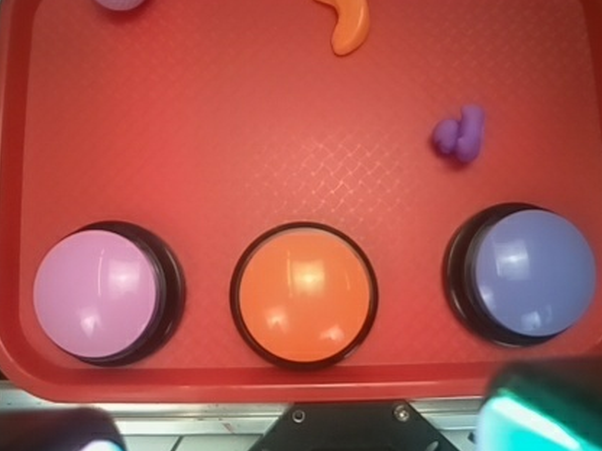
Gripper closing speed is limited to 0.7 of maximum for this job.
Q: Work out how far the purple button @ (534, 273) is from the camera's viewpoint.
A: 25.5 centimeters
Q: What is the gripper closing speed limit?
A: The gripper closing speed is limited to 0.7 of maximum.
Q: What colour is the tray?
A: Red
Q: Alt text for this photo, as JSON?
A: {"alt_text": "Overhead view of a tray holding large dome-shaped buttons and a few small plastic objects"}
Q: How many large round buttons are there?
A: There are three large round buttons.
